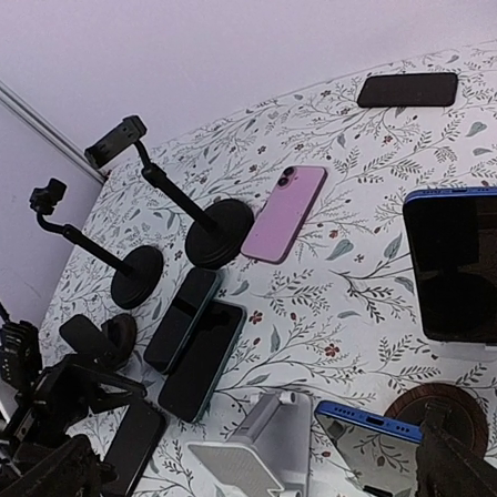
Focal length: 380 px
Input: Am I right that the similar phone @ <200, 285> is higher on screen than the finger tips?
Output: yes
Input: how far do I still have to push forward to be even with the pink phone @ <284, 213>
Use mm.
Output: 394 millimeters
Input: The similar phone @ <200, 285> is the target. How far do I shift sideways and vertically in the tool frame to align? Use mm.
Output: left 66 millimeters / down 144 millimeters
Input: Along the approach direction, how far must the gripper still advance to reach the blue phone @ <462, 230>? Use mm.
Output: 123 millimeters
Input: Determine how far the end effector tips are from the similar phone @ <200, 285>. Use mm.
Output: 397 millimeters
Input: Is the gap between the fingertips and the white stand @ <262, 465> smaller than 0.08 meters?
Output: no
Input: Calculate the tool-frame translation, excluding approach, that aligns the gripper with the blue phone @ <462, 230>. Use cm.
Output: right 12.1 centimeters / up 2.1 centimeters
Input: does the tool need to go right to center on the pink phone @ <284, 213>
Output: yes
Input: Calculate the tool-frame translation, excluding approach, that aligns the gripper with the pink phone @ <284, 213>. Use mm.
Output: right 42 millimeters / down 57 millimeters
